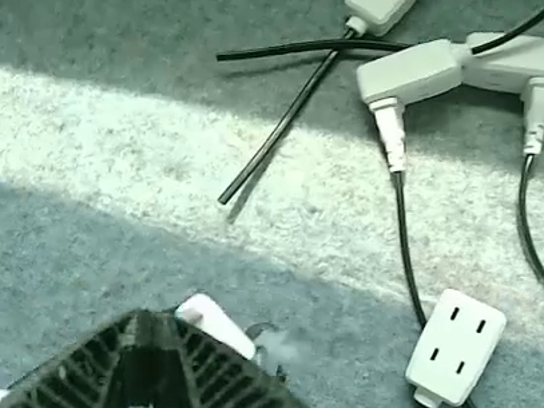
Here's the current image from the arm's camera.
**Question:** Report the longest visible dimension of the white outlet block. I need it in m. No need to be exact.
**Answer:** I'd put the white outlet block at 0.05 m.

